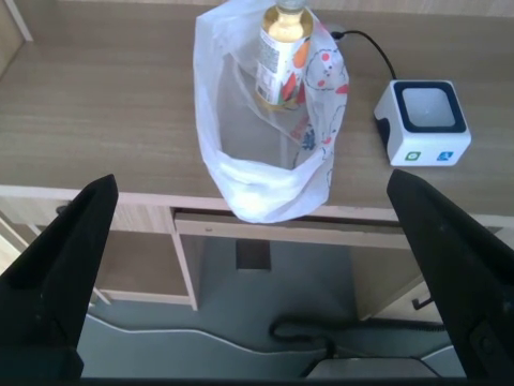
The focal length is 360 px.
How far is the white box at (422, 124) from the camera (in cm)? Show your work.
Real span ≈ 12.0 cm
Edges: (422, 80), (422, 165)
Span in the image = 165 - 80 = 85 px
Distance = focal length * real span / span in the image = 360 * 12.0 / 85 = 50.8 cm
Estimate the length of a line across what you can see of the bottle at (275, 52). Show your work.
Real span ≈ 6.5 cm
Edges: (259, 51), (306, 56)
Span in the image = sqrt((306 - 259)^2 + (56 - 51)^2) = 47 px
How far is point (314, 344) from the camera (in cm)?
103.7
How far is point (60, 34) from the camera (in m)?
0.676
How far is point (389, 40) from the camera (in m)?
0.666
